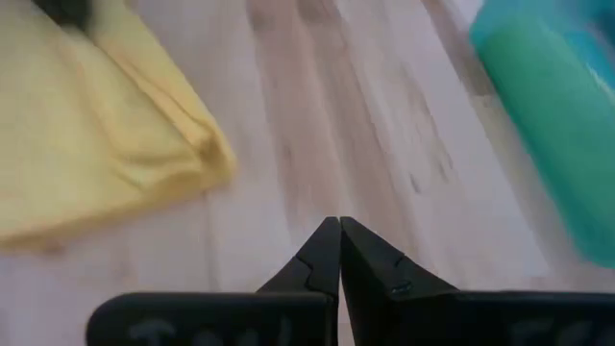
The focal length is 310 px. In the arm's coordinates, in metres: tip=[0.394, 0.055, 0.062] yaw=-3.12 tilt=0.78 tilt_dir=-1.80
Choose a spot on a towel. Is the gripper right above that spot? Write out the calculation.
Towel: at (107, 144)
Going straight down, the gripper lands at: (294, 257)
Offset right in the picture ≈ -0.113 m
Offset up in the picture ≈ 0.061 m
Picture right, in the arm's axes = (cos(yaw), sin(yaw)) = (cos(-3.12), sin(-3.12)) = (-1.000, -0.022)
Picture up, in the arm's axes = (-sin(yaw), cos(yaw)) = (0.022, -1.000)
Move = offset right * picture right + offset up * picture up = -0.113 * (-1.000, -0.022) + 0.061 * (0.022, -1.000) = (0.114, -0.059) m
New position = tip + move = (0.394, 0.055) + (0.114, -0.059) = (0.508, -0.004) m
Distance to move = sqrt(0.114^2 + (-0.059)^2) = 0.128 m
Lined up (within 0.02 m)? 0.128 >= 0.02, so no
